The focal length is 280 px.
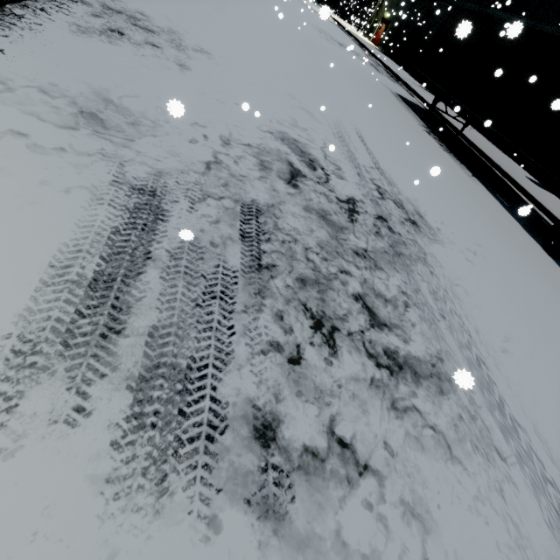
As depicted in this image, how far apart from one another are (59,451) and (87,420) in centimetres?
16

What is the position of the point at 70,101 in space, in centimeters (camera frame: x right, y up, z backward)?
(-228, 194, -304)

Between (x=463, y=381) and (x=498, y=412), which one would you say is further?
(x=498, y=412)

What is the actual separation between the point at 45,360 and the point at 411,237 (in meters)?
4.62

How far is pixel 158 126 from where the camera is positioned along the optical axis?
3459 mm

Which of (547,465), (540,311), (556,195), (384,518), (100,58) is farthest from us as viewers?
(556,195)

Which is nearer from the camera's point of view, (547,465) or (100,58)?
(547,465)

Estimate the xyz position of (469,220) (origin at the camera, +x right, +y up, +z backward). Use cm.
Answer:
(428, 133, -632)

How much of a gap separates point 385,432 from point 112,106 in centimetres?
441

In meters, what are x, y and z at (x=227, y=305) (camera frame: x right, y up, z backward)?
(-0.42, -0.21, -2.24)

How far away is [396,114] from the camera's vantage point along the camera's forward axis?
36.9 ft

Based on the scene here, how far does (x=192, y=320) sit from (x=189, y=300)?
0.17 meters

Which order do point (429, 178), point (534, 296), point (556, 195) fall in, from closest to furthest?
point (534, 296), point (429, 178), point (556, 195)

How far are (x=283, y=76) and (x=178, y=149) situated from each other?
19.3ft

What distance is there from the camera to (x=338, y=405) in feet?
6.82

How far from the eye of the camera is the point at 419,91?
62.6ft

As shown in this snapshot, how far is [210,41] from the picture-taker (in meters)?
6.73

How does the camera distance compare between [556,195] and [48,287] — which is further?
[556,195]

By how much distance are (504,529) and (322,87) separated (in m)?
10.2

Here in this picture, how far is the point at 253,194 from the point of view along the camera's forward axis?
3.38 metres

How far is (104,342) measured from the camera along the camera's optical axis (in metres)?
1.71

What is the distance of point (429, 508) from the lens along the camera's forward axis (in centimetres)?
189

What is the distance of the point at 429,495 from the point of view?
6.38 ft
